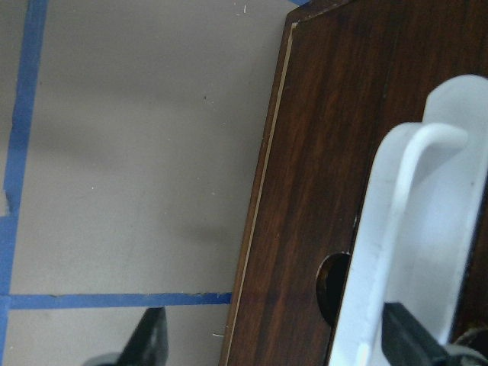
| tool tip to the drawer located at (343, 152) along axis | 1.7 in |
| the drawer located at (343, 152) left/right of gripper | Right |
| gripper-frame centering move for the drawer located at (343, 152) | 1.7 in to the right; 2.8 in up |
